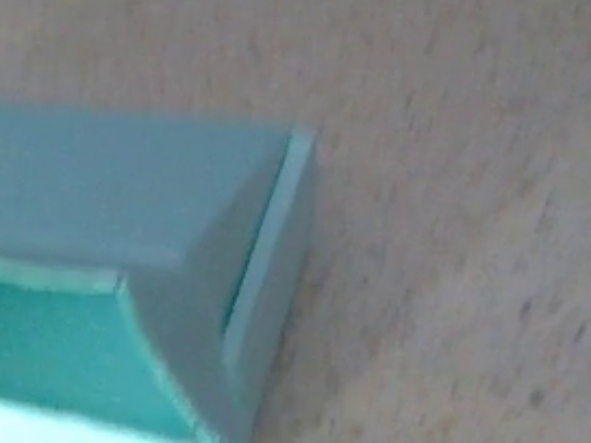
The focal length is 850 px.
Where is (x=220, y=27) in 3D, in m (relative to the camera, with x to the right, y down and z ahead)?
(-0.033, -0.084, 0.373)

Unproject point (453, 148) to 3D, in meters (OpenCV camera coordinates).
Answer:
(0.055, -0.025, 0.318)

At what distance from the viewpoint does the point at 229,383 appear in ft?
0.62

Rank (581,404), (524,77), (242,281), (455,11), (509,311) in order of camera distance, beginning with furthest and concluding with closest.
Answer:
(455,11)
(524,77)
(509,311)
(581,404)
(242,281)

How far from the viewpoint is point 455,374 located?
25.1cm

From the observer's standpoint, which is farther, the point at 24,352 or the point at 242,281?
the point at 24,352

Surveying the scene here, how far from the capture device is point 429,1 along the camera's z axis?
38.4 cm

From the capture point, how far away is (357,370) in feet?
0.82

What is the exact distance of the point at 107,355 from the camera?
25.1 cm

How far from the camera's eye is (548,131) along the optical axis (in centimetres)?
32.4

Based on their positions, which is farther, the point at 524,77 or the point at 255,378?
the point at 524,77

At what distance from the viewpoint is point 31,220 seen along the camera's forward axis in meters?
0.18

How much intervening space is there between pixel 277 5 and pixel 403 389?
202 mm

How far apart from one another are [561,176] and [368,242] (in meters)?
0.07

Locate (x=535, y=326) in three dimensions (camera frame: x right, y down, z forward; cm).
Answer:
(7.0, 3.2, 26.3)

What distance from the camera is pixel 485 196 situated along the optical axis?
0.989ft

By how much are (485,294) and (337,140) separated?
84 millimetres

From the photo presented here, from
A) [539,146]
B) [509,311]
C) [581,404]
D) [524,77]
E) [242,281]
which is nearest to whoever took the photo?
[242,281]

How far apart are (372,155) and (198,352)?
161 millimetres

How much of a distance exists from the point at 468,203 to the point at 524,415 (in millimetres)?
82

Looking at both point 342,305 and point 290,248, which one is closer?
point 290,248

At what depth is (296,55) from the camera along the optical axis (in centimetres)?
35.9

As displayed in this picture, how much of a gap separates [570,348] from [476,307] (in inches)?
1.12
